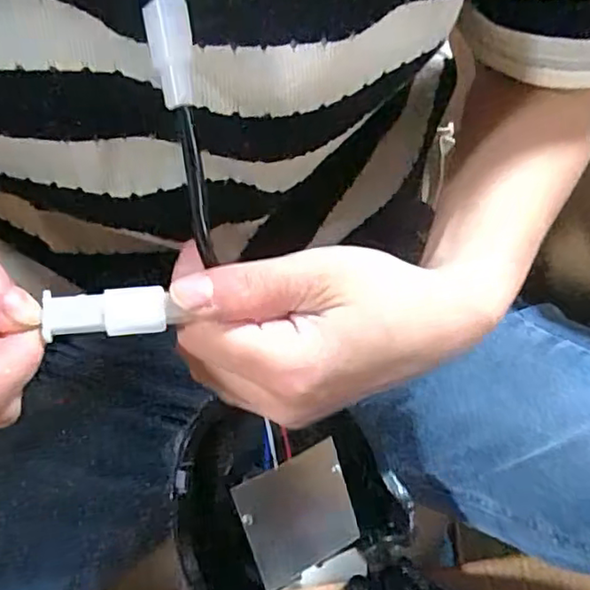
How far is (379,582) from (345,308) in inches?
11.45

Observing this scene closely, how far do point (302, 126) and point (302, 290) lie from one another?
6.9 centimetres

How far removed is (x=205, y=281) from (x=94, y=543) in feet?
0.916

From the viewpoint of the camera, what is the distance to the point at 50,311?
18.6cm

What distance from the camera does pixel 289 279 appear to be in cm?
19.8

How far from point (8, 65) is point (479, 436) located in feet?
1.020

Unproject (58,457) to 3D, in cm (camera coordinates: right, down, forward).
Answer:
(-15.2, 10.4, 39.3)

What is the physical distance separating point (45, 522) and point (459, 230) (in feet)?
1.016

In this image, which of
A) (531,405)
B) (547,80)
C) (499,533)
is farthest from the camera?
(499,533)

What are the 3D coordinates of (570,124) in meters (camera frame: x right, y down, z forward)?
(0.125, -0.077, 0.278)

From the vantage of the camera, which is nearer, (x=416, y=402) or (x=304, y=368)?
(x=304, y=368)

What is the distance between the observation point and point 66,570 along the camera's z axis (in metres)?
0.382

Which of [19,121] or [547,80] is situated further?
[547,80]

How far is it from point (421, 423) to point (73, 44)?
0.955 feet

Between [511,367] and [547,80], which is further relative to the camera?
[511,367]

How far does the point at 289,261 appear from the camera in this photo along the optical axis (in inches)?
7.79

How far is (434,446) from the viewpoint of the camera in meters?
0.385

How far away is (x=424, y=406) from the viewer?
1.275ft

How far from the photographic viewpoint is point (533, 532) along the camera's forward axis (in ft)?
1.209

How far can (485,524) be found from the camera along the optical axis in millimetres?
394

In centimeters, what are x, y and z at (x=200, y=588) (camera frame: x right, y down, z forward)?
(-5.0, 15.7, 32.7)

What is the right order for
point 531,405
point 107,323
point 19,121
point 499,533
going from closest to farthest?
1. point 107,323
2. point 19,121
3. point 531,405
4. point 499,533

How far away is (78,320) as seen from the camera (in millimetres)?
188
